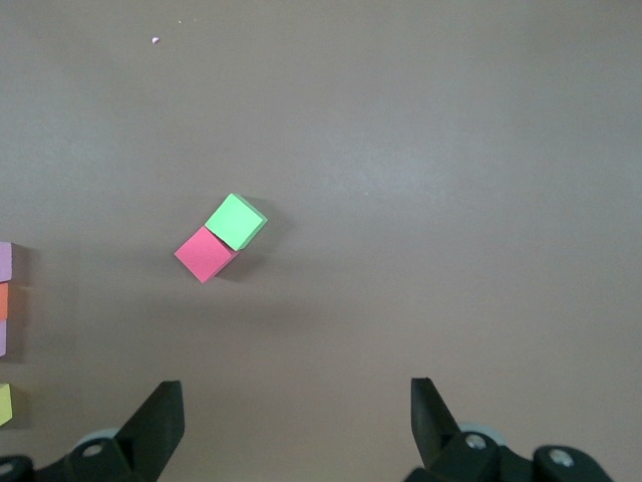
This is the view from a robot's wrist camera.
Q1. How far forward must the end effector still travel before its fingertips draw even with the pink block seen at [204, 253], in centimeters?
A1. 39.1 cm

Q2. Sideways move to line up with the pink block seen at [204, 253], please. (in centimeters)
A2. left by 15.5 cm

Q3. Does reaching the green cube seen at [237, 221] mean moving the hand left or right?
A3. left

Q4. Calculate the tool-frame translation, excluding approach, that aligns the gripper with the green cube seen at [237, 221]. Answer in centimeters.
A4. left by 10.6 cm / up by 4.5 cm

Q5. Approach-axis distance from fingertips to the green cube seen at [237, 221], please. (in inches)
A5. 15.4 in

